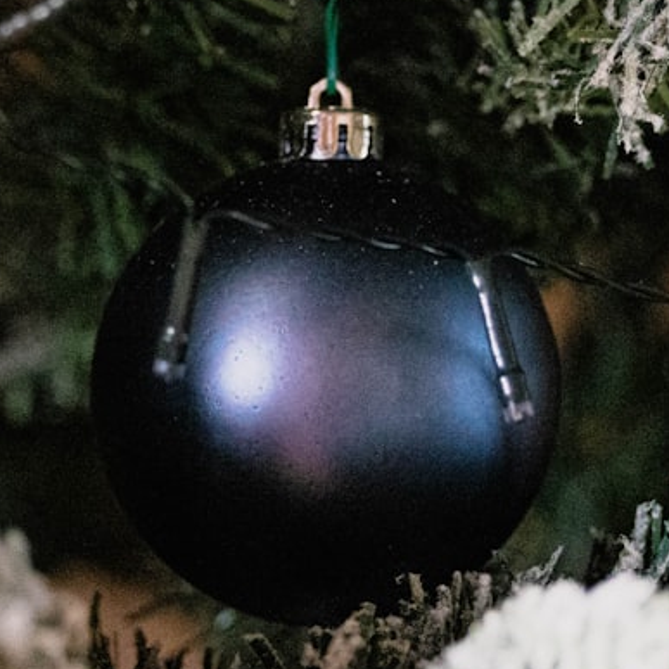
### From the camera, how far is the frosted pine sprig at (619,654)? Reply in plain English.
Depth: 20 centimetres.

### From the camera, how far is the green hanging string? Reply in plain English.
Depth: 28 centimetres.

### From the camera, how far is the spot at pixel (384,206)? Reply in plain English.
Depth: 26 centimetres.

